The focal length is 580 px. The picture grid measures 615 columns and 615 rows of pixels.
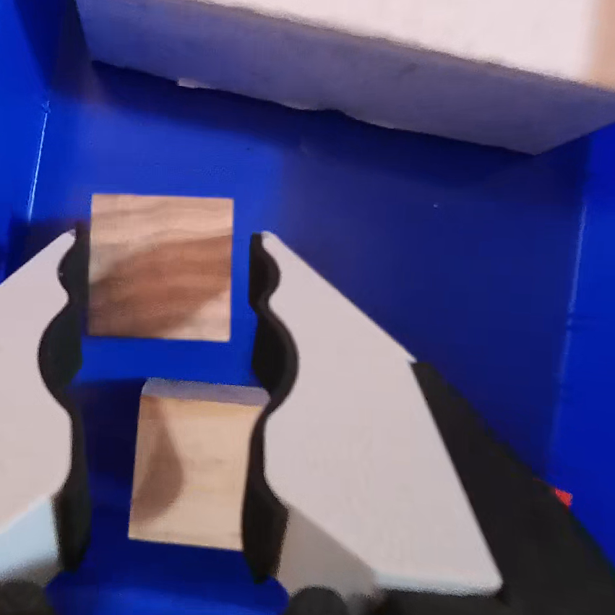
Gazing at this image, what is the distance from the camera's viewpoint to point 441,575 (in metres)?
0.069

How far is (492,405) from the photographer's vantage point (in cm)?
21.4

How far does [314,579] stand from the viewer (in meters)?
0.073

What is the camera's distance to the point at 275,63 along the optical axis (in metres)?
0.167

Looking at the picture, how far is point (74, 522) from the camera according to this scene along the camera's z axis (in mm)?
70

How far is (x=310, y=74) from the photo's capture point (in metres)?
0.171

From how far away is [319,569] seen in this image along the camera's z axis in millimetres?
72

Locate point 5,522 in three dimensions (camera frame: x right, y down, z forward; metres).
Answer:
(-0.035, 0.025, 0.061)

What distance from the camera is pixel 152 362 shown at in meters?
0.189

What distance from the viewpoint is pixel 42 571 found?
0.221 feet
